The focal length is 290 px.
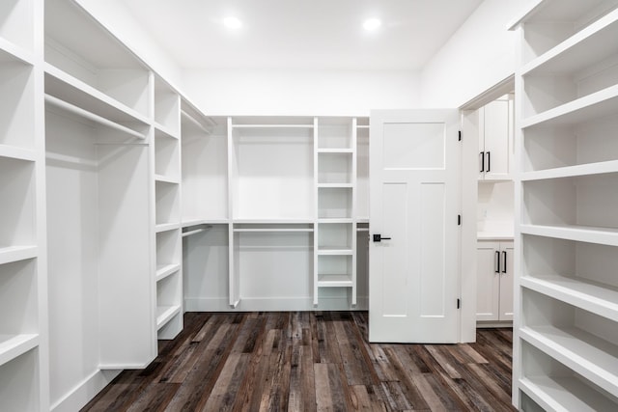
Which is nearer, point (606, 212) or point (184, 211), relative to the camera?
point (606, 212)

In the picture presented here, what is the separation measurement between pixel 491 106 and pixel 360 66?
1.41 metres

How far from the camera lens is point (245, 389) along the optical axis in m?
1.93

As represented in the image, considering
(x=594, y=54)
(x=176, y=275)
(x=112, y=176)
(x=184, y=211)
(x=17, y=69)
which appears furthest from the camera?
(x=184, y=211)

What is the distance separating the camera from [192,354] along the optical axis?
240 cm

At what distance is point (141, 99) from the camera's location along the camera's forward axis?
200 centimetres

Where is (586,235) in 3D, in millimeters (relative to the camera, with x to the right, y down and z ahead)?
(1198, 129, 1254)

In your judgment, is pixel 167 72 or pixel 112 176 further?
pixel 167 72

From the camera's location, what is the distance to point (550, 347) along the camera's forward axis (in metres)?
1.45

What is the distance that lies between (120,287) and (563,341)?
2.65 metres

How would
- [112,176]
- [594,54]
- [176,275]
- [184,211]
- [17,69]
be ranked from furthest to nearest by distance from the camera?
1. [184,211]
2. [176,275]
3. [112,176]
4. [594,54]
5. [17,69]

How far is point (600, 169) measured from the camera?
3.88ft

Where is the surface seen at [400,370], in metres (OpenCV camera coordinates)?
(0.67, 1.22, 2.15)

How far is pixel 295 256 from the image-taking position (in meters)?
3.40

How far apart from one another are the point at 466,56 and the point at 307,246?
2.38 metres

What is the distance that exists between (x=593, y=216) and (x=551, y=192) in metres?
0.22

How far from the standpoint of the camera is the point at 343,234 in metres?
3.38

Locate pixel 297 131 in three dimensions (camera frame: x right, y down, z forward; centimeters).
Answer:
(-13, -85, 334)

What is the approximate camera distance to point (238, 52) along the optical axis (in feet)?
9.57

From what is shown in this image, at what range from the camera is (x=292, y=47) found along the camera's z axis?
282cm

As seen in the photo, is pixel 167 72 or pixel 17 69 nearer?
pixel 17 69

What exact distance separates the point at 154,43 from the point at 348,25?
5.76 feet

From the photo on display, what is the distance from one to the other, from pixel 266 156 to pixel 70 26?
2.05m
